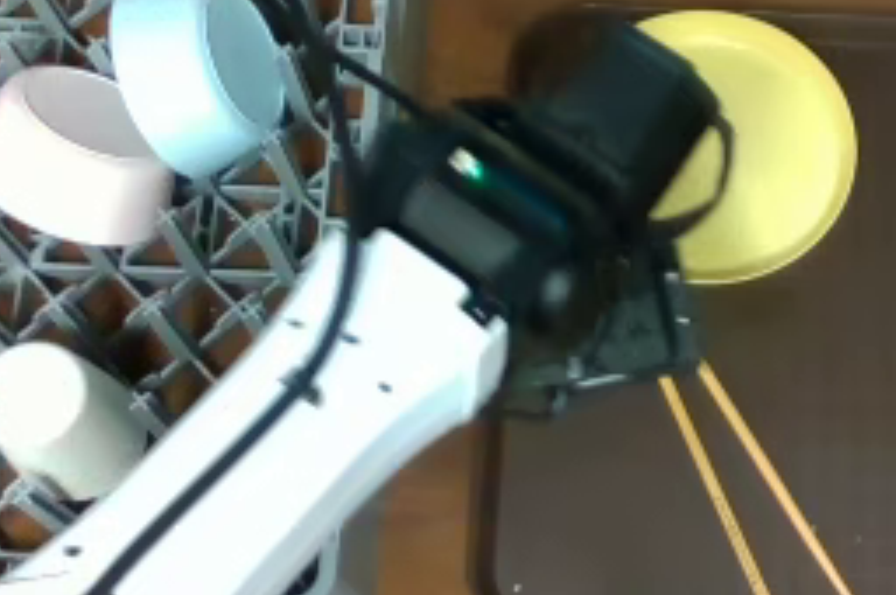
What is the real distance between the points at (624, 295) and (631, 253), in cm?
1.8
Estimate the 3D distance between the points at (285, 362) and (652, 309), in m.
0.242
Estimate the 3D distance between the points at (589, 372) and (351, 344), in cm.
21.7
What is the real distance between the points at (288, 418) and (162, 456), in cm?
3.7
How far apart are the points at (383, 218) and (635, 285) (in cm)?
20.5
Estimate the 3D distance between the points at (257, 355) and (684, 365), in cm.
26.5
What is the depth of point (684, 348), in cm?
69.6
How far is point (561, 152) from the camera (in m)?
0.567
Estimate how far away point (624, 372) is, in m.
0.677
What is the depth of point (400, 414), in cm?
47.8
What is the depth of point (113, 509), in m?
0.443
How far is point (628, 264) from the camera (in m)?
0.684
